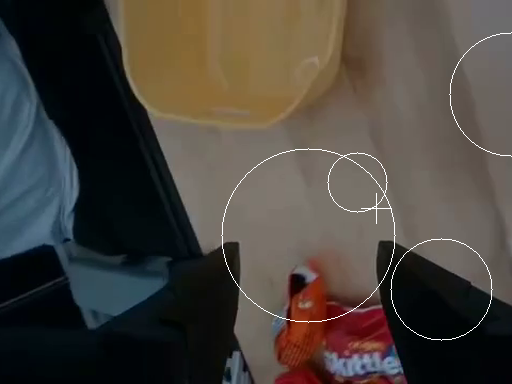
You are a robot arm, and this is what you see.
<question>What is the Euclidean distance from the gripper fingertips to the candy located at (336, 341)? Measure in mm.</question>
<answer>119 mm</answer>
